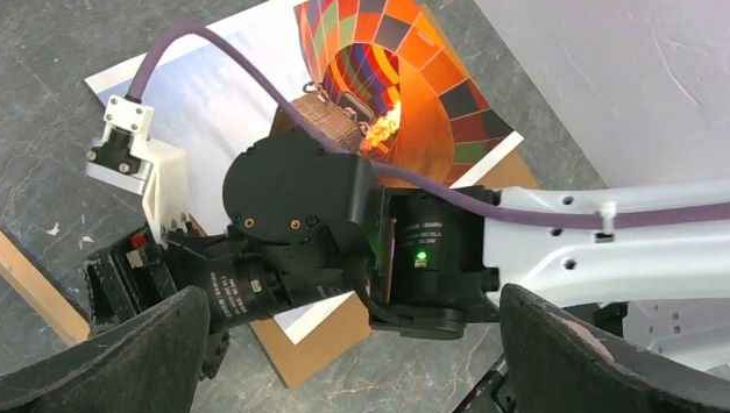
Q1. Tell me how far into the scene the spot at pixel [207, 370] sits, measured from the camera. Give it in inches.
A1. Approx. 11.7 inches

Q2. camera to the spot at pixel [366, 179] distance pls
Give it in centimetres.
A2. Approx. 23.0 centimetres

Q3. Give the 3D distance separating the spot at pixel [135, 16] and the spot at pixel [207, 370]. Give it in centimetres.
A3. Approx. 36.0 centimetres

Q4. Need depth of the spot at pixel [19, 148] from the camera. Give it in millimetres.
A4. Approx. 404 millimetres

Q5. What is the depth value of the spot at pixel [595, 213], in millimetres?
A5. Approx. 242 millimetres

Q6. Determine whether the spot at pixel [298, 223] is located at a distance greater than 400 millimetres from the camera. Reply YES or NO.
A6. NO

